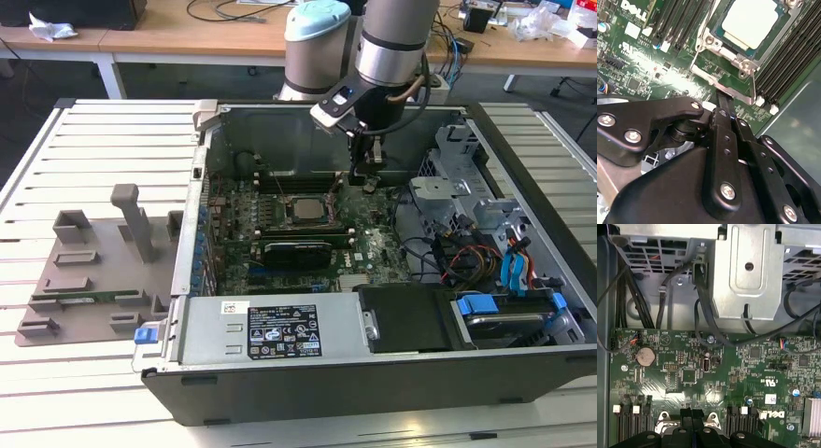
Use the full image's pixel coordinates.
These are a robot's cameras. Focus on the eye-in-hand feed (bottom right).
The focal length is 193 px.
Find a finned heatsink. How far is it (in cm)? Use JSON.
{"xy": [819, 417], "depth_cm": 21.9}
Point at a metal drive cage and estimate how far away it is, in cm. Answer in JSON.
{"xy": [749, 273], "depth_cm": 13.3}
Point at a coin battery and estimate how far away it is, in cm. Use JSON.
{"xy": [645, 354], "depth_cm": 21.1}
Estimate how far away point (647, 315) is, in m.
0.23
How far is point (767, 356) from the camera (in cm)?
22.3
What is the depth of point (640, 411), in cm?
21.5
